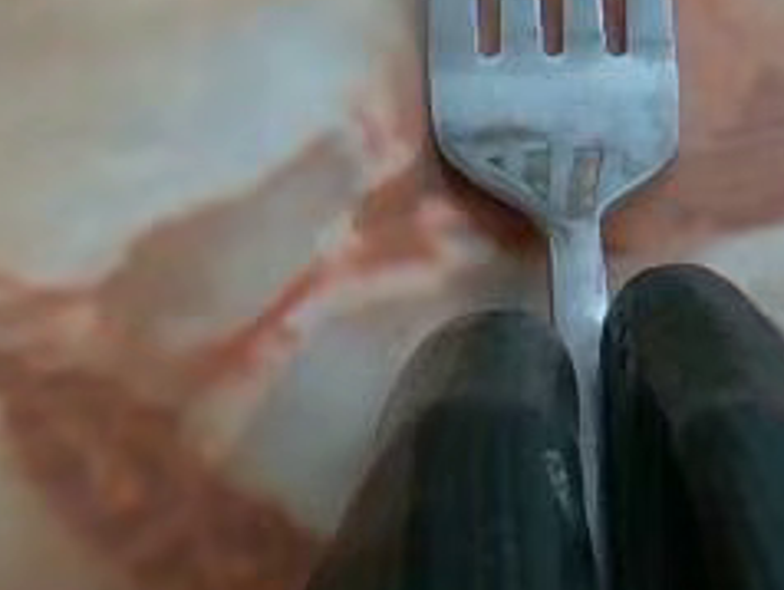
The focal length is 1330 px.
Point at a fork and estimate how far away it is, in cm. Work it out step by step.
Location: (558, 133)
Endpoints: (436, 131), (676, 131)
Apparent size = 676 − 436 = 240 px
Physical size ≈ 2.3 cm
Distance from the camera = focal length × physical size / apparent size = 1330 × 2.3 / 240 = 12.7 cm
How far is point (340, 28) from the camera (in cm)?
13.4
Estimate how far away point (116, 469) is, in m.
0.11
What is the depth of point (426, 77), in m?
0.13
